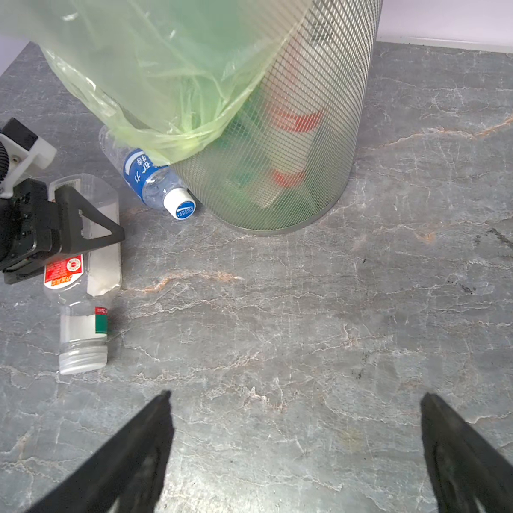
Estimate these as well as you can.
whats the distance gripper tips -> the blue label at (138,168) Answer: 33.6 centimetres
whats the distance gripper tips -> the red-and-white label at (64,271) Answer: 30.6 centimetres
